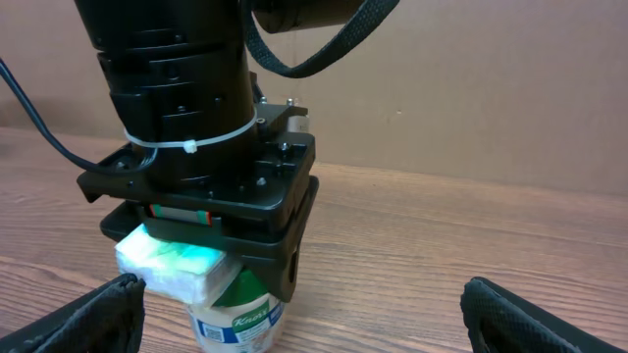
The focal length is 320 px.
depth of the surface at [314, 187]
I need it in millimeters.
Approximately 183 mm.
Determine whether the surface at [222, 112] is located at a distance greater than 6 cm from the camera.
yes
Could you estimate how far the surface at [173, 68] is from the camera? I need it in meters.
Approximately 0.110 m.
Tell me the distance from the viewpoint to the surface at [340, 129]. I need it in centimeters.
61.4 cm, roughly.
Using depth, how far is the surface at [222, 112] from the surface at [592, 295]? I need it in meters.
Best guess: 0.435 m.
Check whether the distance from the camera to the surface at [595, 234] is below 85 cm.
yes
